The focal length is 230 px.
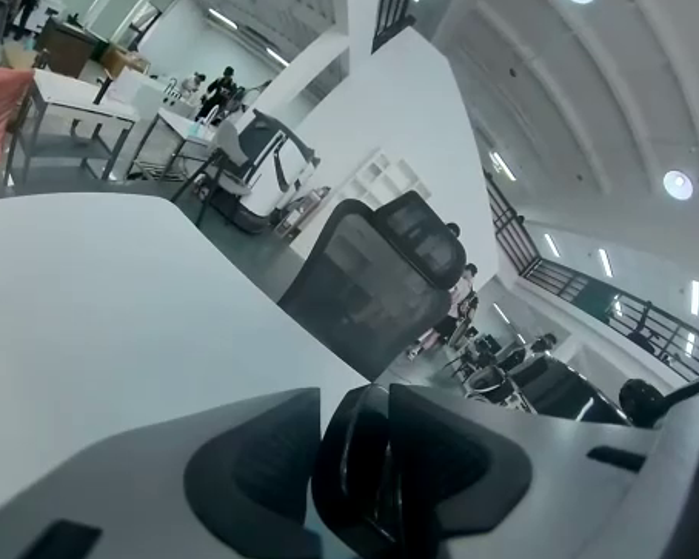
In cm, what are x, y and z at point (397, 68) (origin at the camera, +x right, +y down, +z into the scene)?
(72.8, -317.9, 273.2)

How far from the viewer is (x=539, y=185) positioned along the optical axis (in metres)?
5.117

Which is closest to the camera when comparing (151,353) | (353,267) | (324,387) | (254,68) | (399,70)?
(151,353)

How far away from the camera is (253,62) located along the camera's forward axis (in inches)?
152.74

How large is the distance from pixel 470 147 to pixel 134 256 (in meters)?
4.140

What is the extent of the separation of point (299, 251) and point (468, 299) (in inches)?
91.81

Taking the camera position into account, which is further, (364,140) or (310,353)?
(364,140)

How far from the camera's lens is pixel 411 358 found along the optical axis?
339.6 centimetres

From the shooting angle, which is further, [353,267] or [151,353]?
[353,267]

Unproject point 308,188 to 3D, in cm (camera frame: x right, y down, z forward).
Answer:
(-59.4, -131.7, 321.7)

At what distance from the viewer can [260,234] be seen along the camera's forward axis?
2.548 m

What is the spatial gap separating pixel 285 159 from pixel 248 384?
222.6 centimetres

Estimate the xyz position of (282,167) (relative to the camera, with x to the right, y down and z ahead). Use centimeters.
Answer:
(-64.4, -107.6, 205.7)

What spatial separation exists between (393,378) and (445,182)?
288.6 centimetres

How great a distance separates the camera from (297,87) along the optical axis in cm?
220.0

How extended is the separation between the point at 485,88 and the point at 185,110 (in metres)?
6.952

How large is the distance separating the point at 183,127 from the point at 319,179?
191.5 cm

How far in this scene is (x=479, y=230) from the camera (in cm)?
355.0

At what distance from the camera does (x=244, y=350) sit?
12.25 inches

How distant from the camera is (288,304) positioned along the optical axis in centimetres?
68.6

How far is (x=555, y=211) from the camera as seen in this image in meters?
5.191

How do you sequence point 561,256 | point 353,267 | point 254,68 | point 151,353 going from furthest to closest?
point 561,256, point 254,68, point 353,267, point 151,353

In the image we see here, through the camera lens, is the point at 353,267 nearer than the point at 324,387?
No
